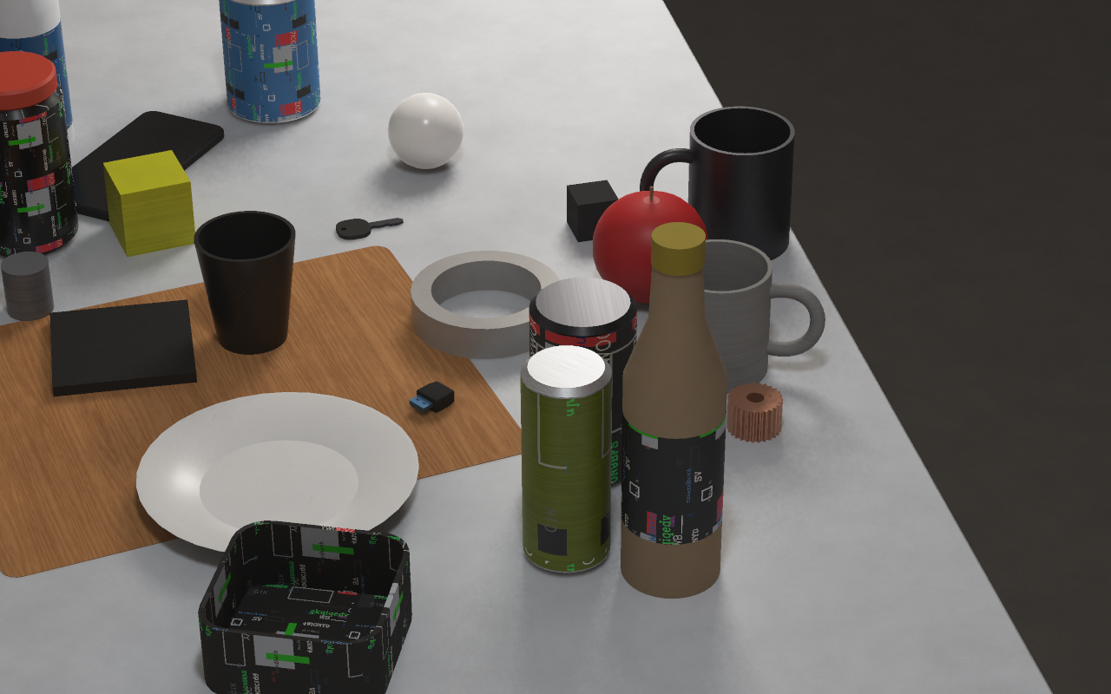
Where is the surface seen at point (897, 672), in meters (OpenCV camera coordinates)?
(0.195, 0.186, 1.478)

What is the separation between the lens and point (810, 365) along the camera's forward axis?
1748mm

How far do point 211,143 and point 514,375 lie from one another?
0.398m

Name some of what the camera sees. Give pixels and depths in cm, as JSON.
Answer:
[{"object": "plate", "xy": [276, 467], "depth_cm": 164.3}, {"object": "cup", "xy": [247, 278], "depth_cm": 171.9}]

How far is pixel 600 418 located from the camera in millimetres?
1501

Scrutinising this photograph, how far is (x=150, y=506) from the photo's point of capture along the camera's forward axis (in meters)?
1.589

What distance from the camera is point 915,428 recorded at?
285.2 centimetres

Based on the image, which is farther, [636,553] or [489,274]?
[489,274]

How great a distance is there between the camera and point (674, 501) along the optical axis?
4.913ft

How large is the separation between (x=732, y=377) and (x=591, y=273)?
180 millimetres

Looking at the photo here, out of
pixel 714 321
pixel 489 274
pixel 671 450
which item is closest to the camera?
pixel 671 450

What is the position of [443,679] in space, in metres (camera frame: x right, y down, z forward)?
(-0.063, 0.189, 1.475)

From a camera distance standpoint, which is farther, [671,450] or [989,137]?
[989,137]

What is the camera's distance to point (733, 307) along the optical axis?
66.30 inches

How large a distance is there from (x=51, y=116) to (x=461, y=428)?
388 mm

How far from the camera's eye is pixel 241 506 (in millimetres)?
1608

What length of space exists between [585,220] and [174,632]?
0.512 meters

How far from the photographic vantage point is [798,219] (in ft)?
10.633
